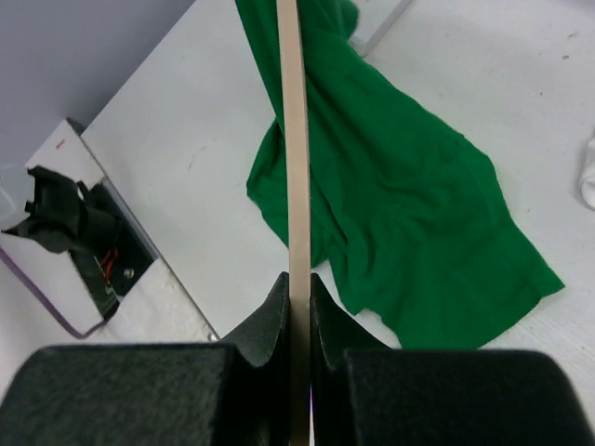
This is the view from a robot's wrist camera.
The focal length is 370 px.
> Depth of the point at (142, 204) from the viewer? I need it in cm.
55.6 cm.
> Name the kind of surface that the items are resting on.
A flat white surface, like a tabletop
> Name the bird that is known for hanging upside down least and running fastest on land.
The ostrich
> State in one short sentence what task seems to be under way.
The robot seems to be handling or folding a piece of fabric.
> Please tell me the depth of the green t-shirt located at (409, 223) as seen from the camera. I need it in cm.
36.7 cm.
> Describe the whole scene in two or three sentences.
A dark gripper at the bottom of the view reaches over a white surface where a crumpled green cloth lies, partly lifted toward the top. A long, thin, light tan strip runs vertically down the middle of the view. On the left is a black mechanical-looking device with some red wiring near it, and a white object is partly visible at the right edge.
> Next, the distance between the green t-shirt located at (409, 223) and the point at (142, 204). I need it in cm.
40.1 cm.
